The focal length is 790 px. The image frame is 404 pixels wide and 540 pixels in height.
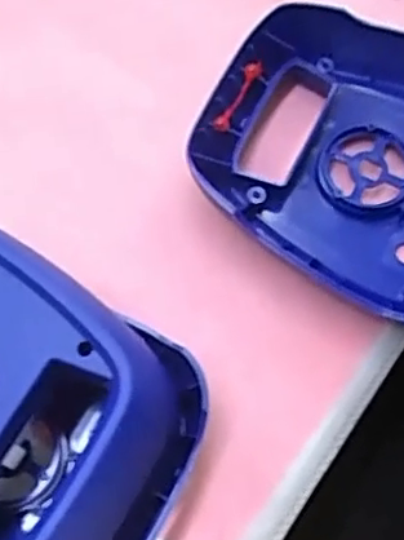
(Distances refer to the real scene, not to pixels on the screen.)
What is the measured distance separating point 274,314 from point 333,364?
0.041 m

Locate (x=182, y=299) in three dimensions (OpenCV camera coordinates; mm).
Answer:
(-11, 16, 441)

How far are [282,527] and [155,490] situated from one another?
0.067 metres

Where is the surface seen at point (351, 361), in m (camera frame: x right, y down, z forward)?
(0.080, 0.048, 0.422)

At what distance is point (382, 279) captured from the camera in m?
0.442

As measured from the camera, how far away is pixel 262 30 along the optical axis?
0.465 metres

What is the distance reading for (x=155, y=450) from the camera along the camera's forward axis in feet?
1.245

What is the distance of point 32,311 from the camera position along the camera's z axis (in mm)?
367

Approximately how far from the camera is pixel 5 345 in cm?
36.2

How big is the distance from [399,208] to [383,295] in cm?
5.1

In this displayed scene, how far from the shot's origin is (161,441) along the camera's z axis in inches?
15.01

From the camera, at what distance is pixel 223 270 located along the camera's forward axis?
439 millimetres

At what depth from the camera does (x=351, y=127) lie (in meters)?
0.464

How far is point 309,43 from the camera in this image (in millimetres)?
466

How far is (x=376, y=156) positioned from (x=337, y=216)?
4.3cm

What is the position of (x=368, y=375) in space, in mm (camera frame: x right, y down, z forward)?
(88, 56, 422)

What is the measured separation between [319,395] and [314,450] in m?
0.028

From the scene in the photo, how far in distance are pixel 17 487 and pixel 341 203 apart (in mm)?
229
